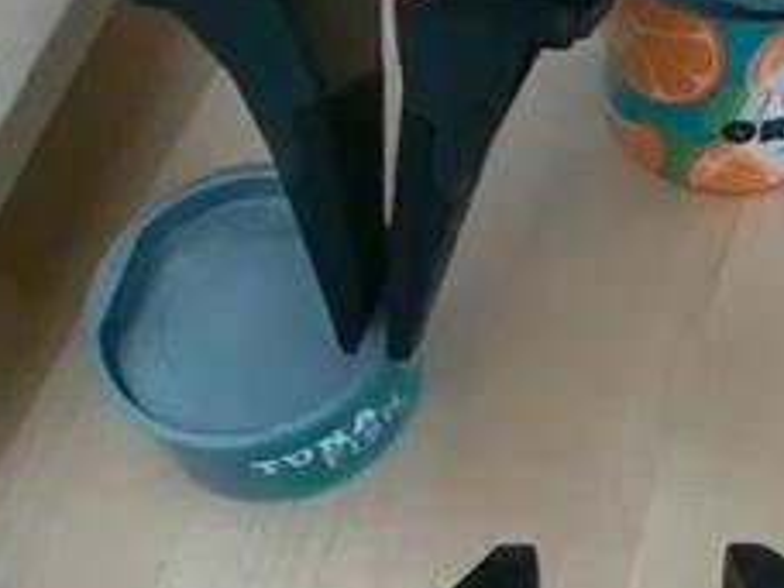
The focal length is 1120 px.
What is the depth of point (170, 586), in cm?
23.3
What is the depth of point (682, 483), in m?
0.236
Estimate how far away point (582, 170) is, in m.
0.270
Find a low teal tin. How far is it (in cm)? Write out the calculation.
Pixel: (238, 366)
Edge pixels: (141, 217), (342, 482)
Apparent size = sqrt((342 - 141)**2 + (482 - 217)**2) = 333 px
Real size ~ 6.8 cm
Distance from the camera = focal length * real size / apparent size = 1120 * 6.8 / 333 = 22.9 cm
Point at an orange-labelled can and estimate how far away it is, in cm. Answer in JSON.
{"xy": [737, 73], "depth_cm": 22.6}
